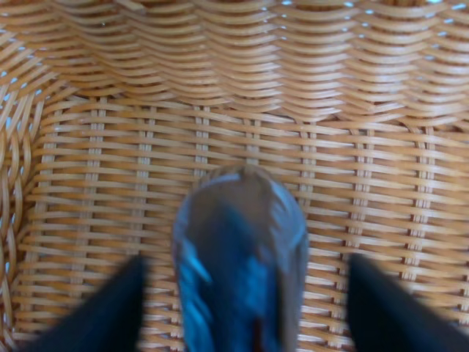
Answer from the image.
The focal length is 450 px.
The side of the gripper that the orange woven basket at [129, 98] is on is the left.
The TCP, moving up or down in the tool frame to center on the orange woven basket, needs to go 0.03 m up.
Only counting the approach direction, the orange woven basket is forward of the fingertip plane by 0.09 m.
